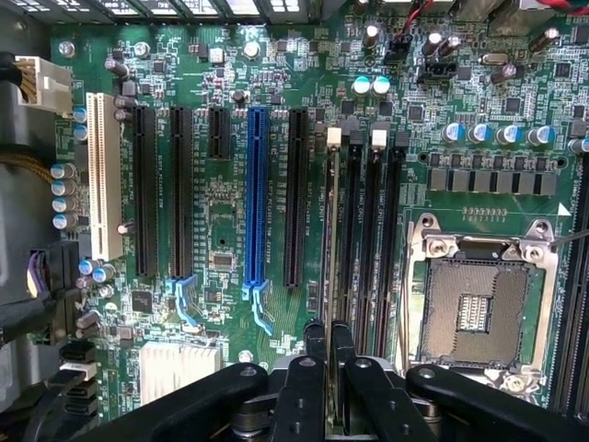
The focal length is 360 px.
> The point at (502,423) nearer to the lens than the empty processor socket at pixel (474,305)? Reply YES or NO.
YES
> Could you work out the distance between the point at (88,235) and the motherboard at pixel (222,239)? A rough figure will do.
around 8 cm
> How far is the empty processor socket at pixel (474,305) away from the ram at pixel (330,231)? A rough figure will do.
around 8 cm
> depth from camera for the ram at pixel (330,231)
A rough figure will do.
around 19 cm
